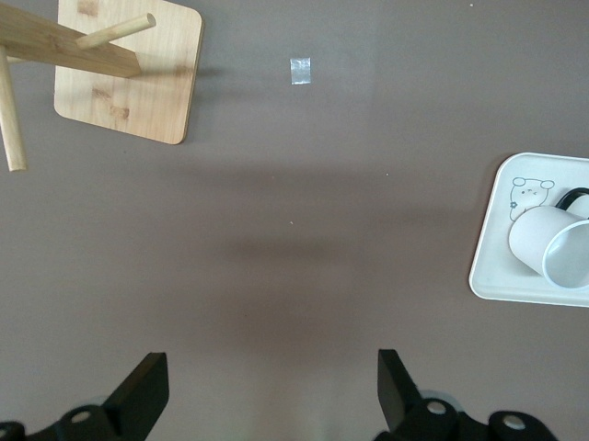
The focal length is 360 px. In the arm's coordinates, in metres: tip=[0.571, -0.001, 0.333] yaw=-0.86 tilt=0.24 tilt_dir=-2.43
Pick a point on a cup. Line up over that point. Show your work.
Cup: pixel (548, 236)
Going straight down, the gripper lands at: (288, 190)
Gap right in the picture ≈ 0.324 m
Gap up in the picture ≈ -0.053 m
Picture right, in the arm's axes = (cos(yaw), sin(yaw)) = (cos(-0.86), sin(-0.86)) = (0.652, -0.758)
Picture up, in the arm's axes = (-sin(yaw), cos(yaw)) = (0.758, 0.652)
Move = gap right × picture right + gap up × picture up = 0.324 × (0.652, -0.758) + (-0.053) × (0.758, 0.652) = (0.171, -0.280) m
New position = tip + move = (0.571, -0.001) + (0.171, -0.280) = (0.742, -0.281) m
Distance to move = √(0.171² + (-0.280)²) = 0.328 m
Lined up to begin with (within 0.02 m)? 0.328 ≥ 0.02, so no
